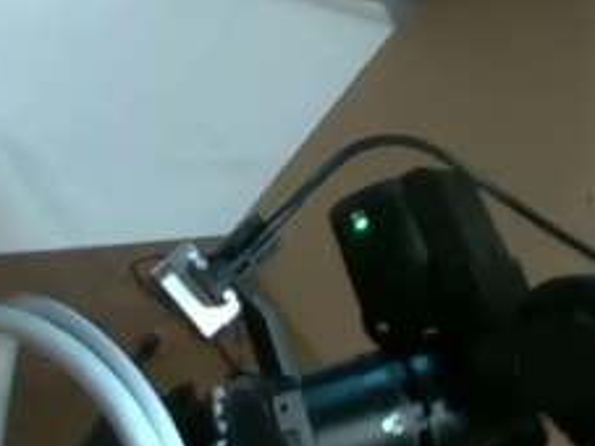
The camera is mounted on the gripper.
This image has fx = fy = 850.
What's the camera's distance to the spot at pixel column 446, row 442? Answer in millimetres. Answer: 379 millimetres
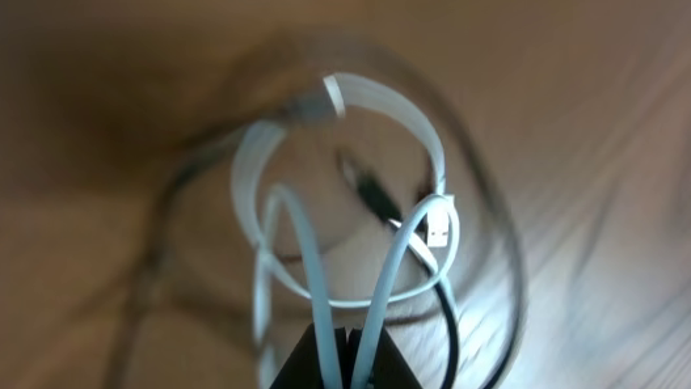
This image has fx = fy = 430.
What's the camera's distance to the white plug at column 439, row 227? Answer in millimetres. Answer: 230 millimetres
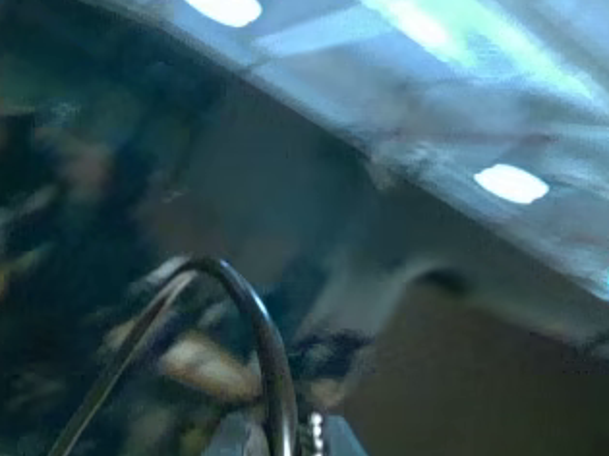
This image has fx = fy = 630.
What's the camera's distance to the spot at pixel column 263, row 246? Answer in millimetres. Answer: 2101 millimetres
